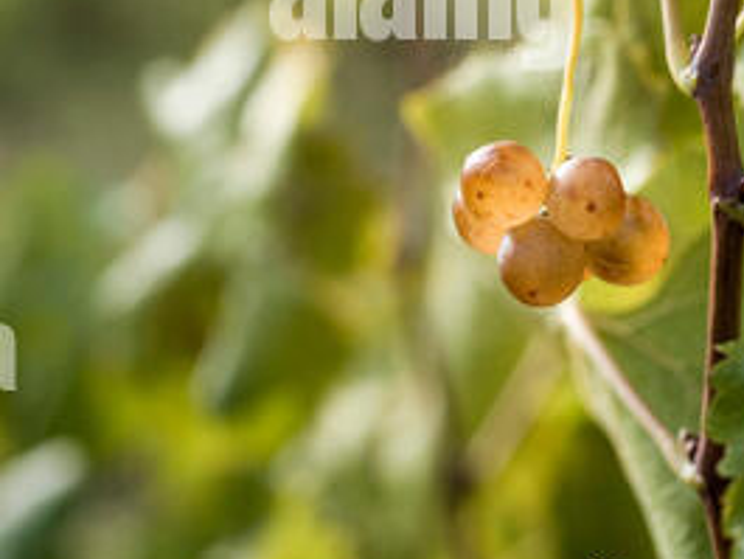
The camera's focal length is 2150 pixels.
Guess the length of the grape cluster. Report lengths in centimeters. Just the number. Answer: 3.3
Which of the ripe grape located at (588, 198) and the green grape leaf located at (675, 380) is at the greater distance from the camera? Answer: green grape leaf
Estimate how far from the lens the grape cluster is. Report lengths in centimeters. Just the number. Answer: 32.8
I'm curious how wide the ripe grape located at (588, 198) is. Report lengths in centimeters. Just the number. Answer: 1.2
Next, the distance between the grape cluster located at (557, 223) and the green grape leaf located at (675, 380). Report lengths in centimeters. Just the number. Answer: 7.8
